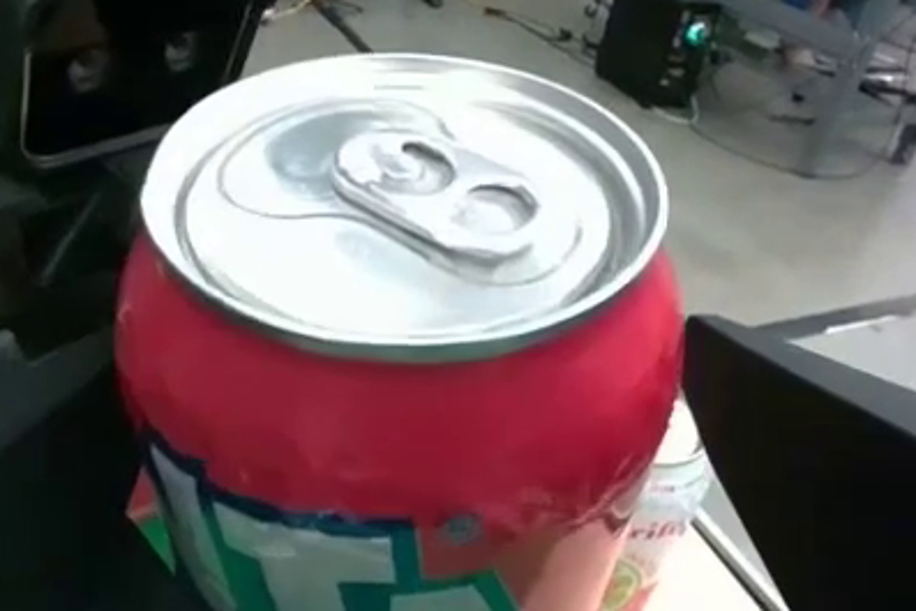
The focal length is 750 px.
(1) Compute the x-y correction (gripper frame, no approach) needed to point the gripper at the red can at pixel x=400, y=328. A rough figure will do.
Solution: It needs 8 mm to the left and 25 mm up.
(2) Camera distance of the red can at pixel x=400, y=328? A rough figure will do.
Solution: 64 mm.
